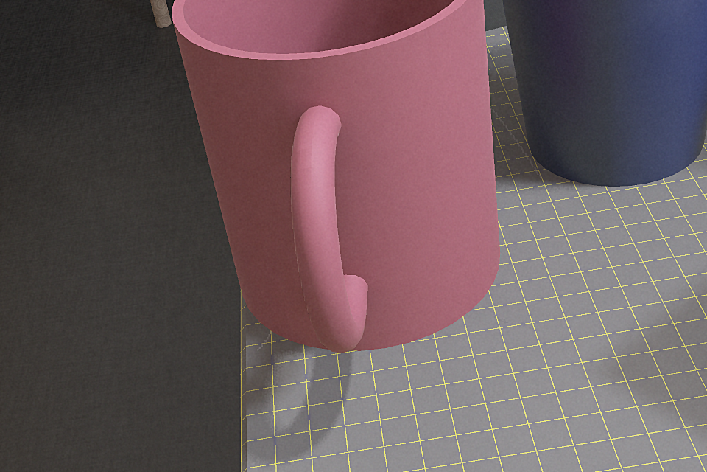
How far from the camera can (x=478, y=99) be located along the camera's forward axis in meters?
0.281

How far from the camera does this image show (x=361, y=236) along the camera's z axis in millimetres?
279

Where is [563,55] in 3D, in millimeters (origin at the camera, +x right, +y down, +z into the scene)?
(63, -54, 322)

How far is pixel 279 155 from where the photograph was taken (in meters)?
0.268

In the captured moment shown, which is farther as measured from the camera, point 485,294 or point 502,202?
point 502,202

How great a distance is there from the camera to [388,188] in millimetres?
272

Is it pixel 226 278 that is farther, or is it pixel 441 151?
pixel 226 278

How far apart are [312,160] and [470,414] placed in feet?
0.275

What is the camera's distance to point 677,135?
339mm

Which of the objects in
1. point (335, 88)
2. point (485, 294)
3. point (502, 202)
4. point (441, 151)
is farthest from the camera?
point (502, 202)

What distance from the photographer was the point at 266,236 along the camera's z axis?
28.8 cm

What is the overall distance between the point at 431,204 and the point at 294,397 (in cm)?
6.4

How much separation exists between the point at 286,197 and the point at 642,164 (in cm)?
12.9

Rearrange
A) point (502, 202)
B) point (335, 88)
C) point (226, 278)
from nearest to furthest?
point (335, 88), point (502, 202), point (226, 278)

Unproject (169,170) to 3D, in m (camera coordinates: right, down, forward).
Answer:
(-0.275, -0.097, 1.607)

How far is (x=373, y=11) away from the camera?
324mm

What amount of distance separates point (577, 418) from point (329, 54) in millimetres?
110

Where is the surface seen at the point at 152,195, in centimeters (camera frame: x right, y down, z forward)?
(-29.0, -5.8, 155.8)

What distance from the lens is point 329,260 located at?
0.240 meters

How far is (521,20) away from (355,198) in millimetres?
94

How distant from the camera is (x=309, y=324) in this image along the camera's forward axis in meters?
0.302

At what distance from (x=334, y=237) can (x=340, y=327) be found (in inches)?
0.95

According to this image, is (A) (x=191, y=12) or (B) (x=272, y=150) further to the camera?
(A) (x=191, y=12)
